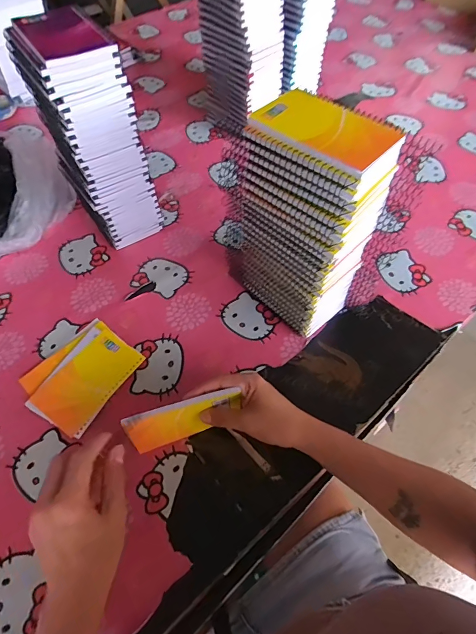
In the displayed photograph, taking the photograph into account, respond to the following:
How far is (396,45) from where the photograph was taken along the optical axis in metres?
1.060

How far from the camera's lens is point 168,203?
0.710m

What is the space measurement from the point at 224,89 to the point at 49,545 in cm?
81.1

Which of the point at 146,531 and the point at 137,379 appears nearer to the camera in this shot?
the point at 146,531

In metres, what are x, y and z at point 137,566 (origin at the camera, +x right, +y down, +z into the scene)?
(-0.107, 0.265, 0.406)

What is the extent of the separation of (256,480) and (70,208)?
559 mm

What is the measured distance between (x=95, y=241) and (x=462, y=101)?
878mm

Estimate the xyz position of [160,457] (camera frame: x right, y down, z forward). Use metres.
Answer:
(-0.094, 0.170, 0.463)

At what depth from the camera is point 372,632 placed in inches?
10.98

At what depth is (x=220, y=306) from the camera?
0.584 metres

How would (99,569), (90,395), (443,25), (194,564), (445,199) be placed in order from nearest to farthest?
1. (99,569)
2. (194,564)
3. (90,395)
4. (445,199)
5. (443,25)

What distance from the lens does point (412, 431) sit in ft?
4.494

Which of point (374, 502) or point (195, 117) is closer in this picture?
point (374, 502)

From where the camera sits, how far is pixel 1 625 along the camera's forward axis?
14.91 inches

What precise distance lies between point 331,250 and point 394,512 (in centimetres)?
28.7

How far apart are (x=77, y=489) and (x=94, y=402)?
0.164 m

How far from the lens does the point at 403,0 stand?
48.92 inches

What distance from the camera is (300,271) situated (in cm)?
45.4

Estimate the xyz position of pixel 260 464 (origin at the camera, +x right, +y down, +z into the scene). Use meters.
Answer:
(0.027, 0.177, 0.459)

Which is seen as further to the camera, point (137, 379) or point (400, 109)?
point (400, 109)

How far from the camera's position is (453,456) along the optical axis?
1378 millimetres

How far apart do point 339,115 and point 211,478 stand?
416 millimetres

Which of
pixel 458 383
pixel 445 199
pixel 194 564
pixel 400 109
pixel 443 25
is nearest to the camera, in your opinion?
pixel 194 564
